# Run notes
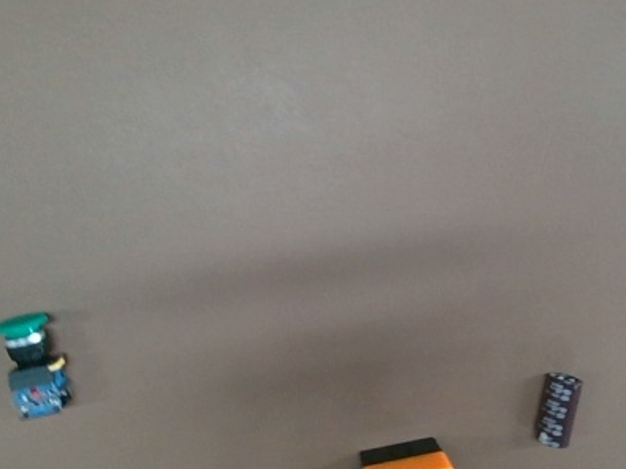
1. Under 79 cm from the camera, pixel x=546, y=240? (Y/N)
Y
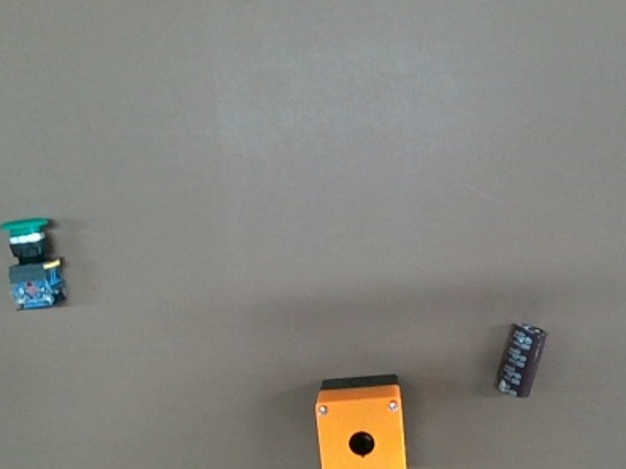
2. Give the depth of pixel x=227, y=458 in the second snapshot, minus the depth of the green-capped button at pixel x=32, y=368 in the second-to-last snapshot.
9.6 cm
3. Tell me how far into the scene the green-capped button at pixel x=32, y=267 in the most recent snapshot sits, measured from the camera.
55.4 cm
